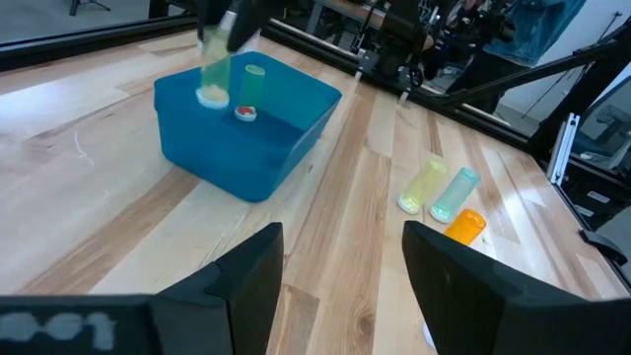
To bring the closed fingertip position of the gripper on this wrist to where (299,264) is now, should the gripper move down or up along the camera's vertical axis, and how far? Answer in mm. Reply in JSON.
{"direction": "down", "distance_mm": 47}

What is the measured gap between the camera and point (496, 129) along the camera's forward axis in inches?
27.42

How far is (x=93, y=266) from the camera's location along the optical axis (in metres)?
0.194

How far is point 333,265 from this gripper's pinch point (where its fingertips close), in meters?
0.160

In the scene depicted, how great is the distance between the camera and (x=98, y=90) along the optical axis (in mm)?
334

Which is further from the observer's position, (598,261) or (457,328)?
(598,261)

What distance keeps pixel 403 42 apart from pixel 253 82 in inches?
15.60

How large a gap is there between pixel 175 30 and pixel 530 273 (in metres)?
0.625

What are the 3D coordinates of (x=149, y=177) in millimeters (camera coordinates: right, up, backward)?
(-141, 2, -266)

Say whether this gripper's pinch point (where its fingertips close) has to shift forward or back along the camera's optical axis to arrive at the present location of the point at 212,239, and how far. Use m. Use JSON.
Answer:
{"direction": "forward", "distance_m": 0.131}

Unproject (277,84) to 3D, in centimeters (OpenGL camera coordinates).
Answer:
(-5.1, 12.2, -40.2)

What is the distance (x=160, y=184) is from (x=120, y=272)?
0.086 m

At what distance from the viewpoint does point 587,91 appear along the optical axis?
600 mm

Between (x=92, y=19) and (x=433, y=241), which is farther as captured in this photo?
(x=92, y=19)

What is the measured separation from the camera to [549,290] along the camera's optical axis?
61mm

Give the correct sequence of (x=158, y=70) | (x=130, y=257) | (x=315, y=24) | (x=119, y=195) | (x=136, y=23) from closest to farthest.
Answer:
(x=130, y=257) → (x=119, y=195) → (x=158, y=70) → (x=136, y=23) → (x=315, y=24)

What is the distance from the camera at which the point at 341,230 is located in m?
0.298

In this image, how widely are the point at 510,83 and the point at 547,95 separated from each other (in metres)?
3.830

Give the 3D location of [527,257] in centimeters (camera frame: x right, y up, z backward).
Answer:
(24.7, -9.1, -37.2)

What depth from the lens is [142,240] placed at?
21.9 centimetres

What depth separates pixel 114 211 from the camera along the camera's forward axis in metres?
0.229

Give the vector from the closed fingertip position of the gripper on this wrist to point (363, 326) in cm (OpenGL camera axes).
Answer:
(2.2, -8.5, -11.7)

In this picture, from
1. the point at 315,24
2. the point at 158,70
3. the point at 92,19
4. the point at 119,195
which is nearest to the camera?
the point at 119,195

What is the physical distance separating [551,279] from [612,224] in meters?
0.436

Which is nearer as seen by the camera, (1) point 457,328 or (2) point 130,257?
(1) point 457,328

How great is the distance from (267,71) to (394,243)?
25.5 cm

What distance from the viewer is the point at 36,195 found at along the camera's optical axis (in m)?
0.217
